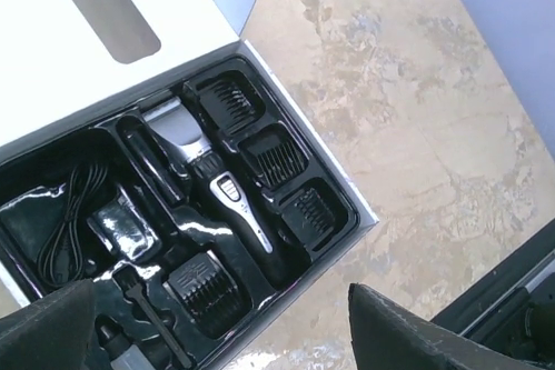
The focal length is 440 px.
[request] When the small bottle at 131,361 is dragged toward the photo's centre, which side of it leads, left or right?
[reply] right
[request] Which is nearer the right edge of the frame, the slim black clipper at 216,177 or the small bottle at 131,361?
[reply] the slim black clipper
